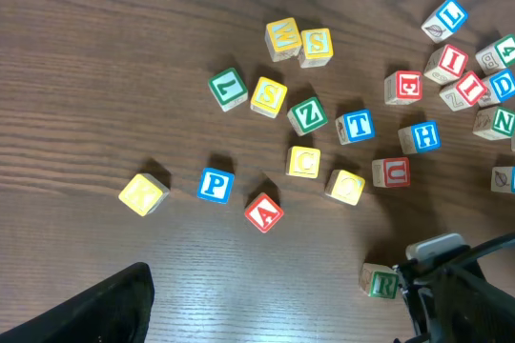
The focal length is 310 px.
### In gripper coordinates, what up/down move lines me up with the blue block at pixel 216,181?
Down by 0.071 meters

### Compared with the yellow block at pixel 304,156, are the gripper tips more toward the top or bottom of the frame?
Bottom

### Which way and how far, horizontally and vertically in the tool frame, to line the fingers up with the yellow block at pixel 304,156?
Right by 0.014 meters; down by 0.054 meters

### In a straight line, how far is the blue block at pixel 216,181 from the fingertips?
0.225 meters

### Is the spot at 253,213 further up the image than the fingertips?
Yes

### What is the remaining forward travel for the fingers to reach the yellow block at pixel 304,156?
0.223 meters

